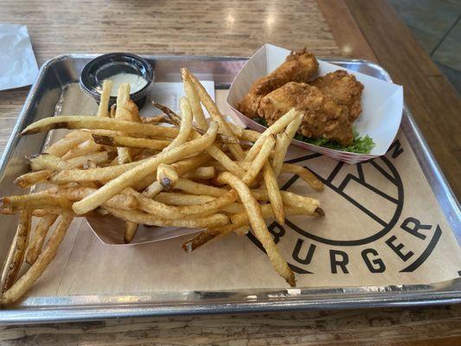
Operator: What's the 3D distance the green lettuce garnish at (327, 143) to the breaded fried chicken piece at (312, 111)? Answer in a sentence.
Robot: Measured point to point, the green lettuce garnish at (327, 143) and the breaded fried chicken piece at (312, 111) are 3.9 cm apart.
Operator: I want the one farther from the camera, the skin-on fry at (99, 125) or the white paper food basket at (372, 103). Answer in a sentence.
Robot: Of the skin-on fry at (99, 125) and the white paper food basket at (372, 103), the more remote from the camera is the white paper food basket.
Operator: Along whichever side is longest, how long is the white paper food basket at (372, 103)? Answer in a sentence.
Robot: The real-world length of the white paper food basket at (372, 103) comes to approximately 16.3 cm.
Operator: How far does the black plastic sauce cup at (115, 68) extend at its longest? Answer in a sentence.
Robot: A ruler laid along the black plastic sauce cup at (115, 68) would read about 6.8 cm.
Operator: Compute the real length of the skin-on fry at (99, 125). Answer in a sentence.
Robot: The longest side of the skin-on fry at (99, 125) is approximately 10.4 cm.
